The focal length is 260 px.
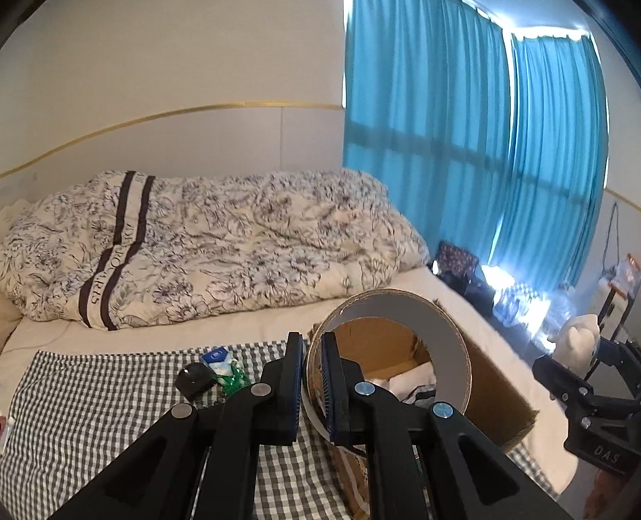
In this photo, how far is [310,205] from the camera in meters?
0.822

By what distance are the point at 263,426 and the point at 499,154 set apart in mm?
2388

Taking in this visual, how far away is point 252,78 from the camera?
1.007m

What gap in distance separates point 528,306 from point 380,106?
65.09 inches

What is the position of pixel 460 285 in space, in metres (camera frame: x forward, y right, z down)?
(1.723, 1.053, 0.177)

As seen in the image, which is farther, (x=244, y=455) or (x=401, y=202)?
(x=401, y=202)

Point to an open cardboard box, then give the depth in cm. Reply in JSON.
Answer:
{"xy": [498, 389], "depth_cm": 25.8}

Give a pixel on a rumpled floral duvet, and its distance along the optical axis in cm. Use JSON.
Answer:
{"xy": [219, 247], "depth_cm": 74.3}

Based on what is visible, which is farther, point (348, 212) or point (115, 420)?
point (348, 212)

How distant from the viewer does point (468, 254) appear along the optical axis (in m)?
1.895

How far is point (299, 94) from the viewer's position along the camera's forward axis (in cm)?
111.0

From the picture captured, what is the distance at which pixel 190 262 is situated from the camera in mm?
669

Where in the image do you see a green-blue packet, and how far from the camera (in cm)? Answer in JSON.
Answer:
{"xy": [225, 366], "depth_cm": 42.2}

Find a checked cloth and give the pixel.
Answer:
(90,397)

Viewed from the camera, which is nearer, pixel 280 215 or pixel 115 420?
pixel 115 420

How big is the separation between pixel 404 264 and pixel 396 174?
39.43 inches

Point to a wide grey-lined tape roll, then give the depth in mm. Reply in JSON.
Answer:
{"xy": [444, 322], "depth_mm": 137}

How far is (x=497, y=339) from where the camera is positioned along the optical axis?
50.8cm

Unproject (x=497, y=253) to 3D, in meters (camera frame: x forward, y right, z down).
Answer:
(2.024, 1.689, -0.089)

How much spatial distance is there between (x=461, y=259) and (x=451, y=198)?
499 millimetres

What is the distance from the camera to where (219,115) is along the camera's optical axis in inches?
41.18

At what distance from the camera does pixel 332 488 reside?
251 millimetres
